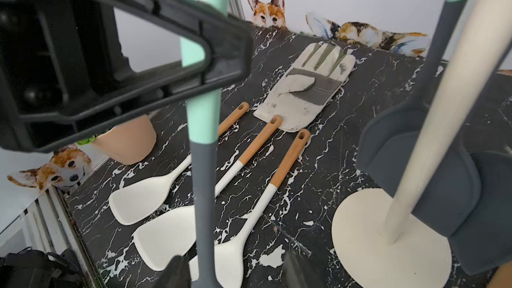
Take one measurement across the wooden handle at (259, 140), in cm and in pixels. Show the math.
Actual span ~ 12.2 cm
Opposite edges: (240, 162), (280, 116)
Span in pixels = sqrt((280 - 240)**2 + (162 - 116)**2) = 61 px
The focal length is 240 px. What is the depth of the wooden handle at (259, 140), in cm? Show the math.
Distance = focal length * actual span / span in pixels = 240 * 12.2 / 61 = 48.0 cm
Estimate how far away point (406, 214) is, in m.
0.25
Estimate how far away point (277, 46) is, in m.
0.68
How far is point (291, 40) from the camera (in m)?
0.67
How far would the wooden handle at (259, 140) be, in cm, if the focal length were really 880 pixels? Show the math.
Distance = focal length * actual span / span in pixels = 880 * 12.2 / 61 = 176.0 cm
